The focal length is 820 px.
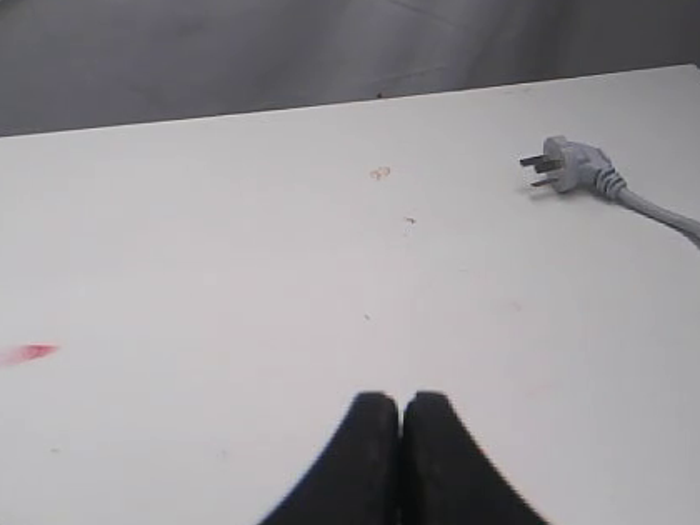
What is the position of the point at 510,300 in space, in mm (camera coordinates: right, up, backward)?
(86, -20, -433)

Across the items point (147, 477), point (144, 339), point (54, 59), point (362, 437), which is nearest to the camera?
point (362, 437)

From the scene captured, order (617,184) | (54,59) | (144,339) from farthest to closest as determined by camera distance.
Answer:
(54,59), (617,184), (144,339)

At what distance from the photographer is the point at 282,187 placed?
22.14 inches

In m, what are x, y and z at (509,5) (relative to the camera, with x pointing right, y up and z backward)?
(0.179, 0.289, -0.920)

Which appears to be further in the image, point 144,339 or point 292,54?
point 292,54

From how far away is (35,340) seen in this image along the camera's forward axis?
0.444 m

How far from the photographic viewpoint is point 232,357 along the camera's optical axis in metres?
0.416

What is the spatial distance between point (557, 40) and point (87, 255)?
0.643m

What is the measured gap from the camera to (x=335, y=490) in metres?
0.087

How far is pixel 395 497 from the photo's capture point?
9.8cm

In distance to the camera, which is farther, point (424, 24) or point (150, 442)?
point (424, 24)

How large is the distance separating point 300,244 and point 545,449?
8.29 inches

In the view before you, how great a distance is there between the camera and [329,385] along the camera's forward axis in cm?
39.1

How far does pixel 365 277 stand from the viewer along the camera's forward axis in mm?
463

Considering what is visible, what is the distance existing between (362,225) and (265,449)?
0.187 m

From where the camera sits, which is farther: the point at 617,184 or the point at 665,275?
the point at 617,184

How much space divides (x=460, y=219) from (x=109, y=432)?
0.791 feet

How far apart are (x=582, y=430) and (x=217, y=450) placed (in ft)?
0.523

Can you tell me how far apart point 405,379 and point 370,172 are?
214 mm

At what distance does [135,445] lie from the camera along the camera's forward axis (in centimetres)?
37.2

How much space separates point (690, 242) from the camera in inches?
18.19

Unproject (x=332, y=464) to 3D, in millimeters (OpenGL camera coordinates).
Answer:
(-2, -23, -93)
